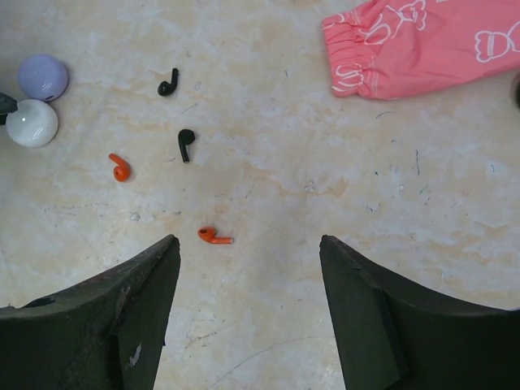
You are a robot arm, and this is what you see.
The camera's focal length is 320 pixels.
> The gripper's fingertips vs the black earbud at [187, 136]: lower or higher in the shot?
The gripper's fingertips are lower in the shot.
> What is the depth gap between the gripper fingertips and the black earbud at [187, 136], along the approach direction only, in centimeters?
Still 16.4 cm.
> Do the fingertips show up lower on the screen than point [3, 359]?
No.
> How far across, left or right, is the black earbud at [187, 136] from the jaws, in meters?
I'd say 0.066 m to the left.
